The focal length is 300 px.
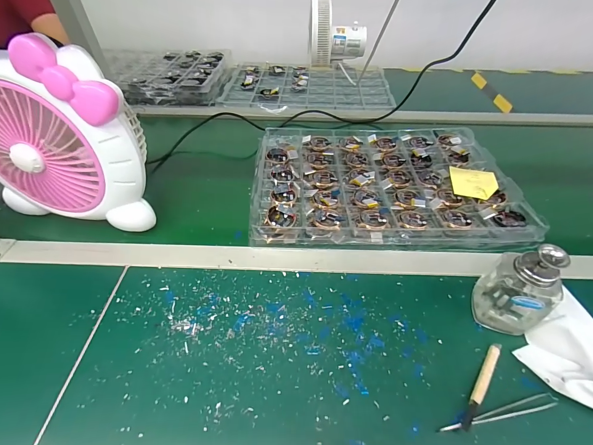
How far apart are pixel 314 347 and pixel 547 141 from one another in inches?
48.51

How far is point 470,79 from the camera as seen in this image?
2.939ft

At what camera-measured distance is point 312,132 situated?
63.4 centimetres

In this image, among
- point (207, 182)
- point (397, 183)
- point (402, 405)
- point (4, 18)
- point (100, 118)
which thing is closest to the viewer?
point (402, 405)

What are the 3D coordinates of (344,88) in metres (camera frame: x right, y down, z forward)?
(0.133, -0.370, 0.829)

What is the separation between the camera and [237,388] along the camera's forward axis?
325mm

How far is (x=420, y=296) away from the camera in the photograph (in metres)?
0.40

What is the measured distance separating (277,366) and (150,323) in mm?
164

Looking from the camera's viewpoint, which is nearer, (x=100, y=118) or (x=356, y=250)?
(x=100, y=118)

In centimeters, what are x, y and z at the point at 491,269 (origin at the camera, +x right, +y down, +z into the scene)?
(23.9, 5.7, 37.0)

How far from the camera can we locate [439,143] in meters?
0.61

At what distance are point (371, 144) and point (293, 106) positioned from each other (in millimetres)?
232

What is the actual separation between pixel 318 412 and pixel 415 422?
3.80 inches

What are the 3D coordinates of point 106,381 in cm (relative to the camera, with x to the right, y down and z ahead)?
(-20.3, 16.9, 32.9)

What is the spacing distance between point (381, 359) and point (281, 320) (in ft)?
0.41

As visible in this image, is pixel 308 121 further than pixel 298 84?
No

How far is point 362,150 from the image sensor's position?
613 millimetres

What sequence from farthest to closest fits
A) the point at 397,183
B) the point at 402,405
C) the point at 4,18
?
the point at 4,18 > the point at 397,183 > the point at 402,405

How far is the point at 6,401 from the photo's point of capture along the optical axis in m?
0.48

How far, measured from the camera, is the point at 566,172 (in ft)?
3.41

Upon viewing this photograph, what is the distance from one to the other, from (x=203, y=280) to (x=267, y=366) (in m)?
0.14

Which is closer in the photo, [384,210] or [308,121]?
[384,210]

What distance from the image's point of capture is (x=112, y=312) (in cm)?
38.0
